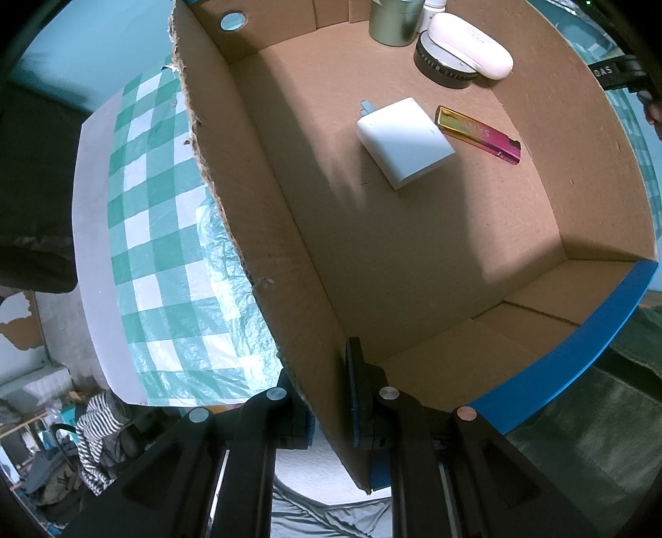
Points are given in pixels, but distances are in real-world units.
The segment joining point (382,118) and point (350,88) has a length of 2 inches.
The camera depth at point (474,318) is 6 inches.
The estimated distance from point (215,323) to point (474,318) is 8 inches.
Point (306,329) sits 4 inches from the camera.
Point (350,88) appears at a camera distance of 6 inches.
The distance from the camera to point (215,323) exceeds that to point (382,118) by 3 inches.
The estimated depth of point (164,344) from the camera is 8 inches.
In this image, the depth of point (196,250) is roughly 7 inches.
